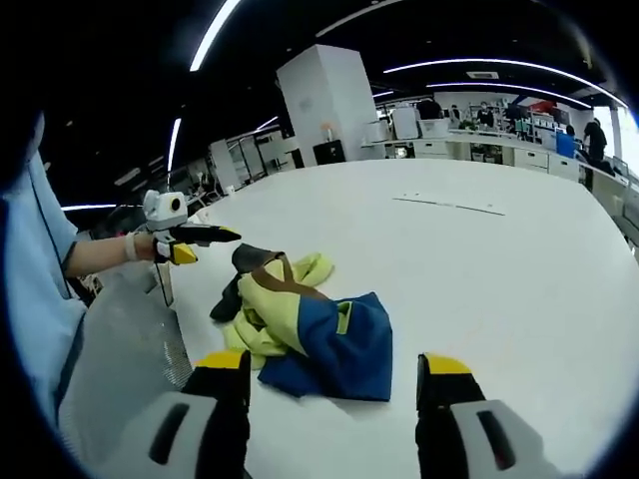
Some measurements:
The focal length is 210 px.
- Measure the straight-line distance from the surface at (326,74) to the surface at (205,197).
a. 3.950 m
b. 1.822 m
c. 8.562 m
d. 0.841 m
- a
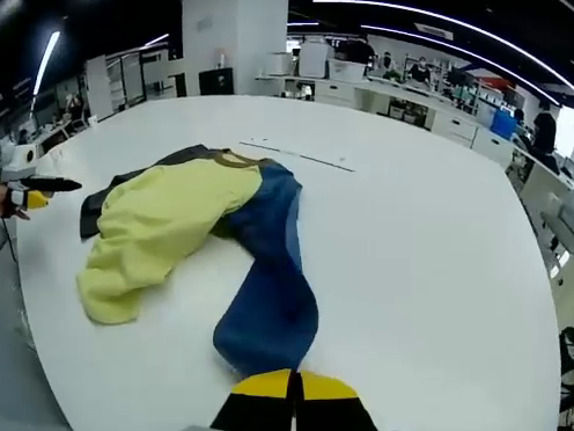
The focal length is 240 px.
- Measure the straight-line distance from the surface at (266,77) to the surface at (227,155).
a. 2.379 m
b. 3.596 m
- a
